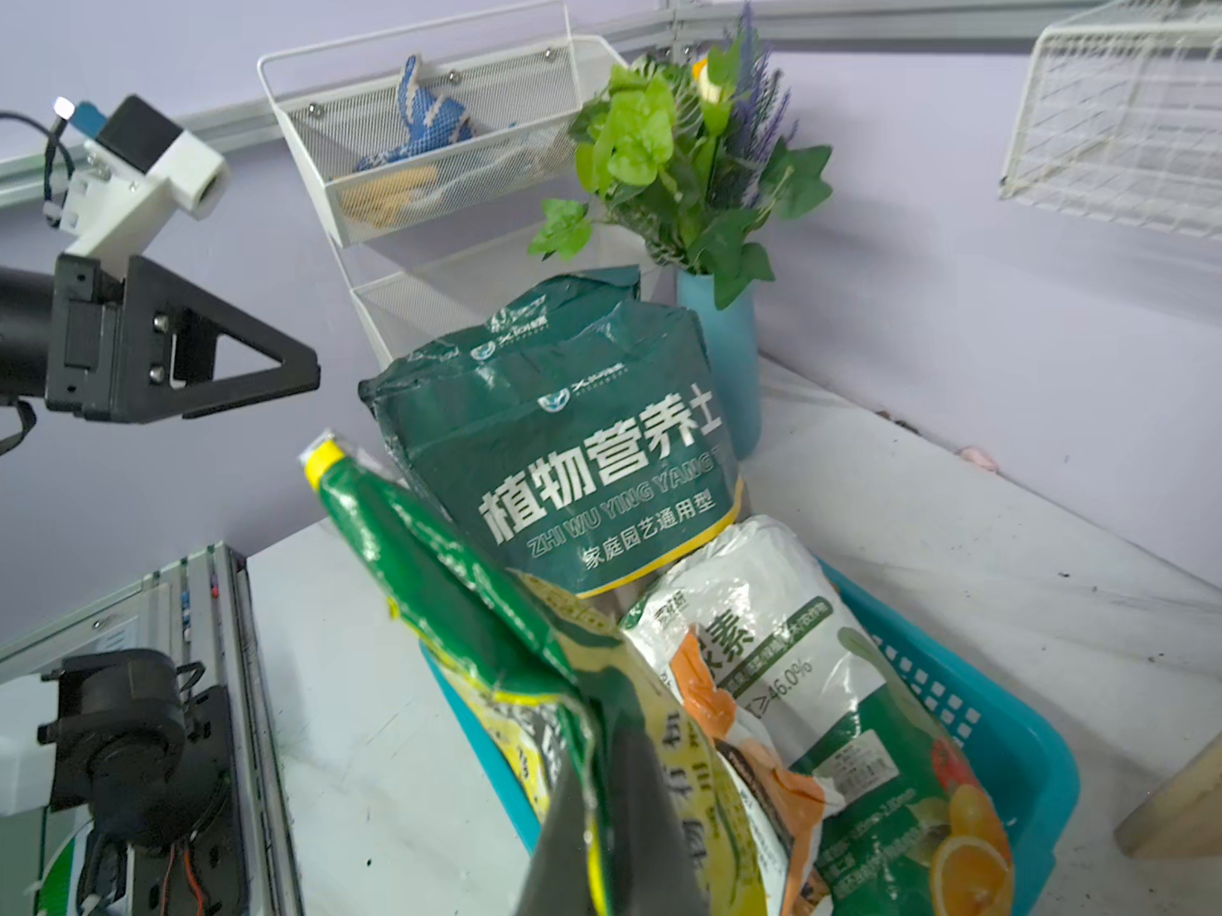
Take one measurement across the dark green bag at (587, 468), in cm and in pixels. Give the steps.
Physical size: about 22.1 cm
Opposite edges: (502, 309), (644, 574)
Size in the image = sqrt((644 - 502)^2 + (574 - 309)^2) = 301 px
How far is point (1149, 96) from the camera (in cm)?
37.6
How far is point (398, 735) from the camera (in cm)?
47.5
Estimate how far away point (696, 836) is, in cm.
9.2
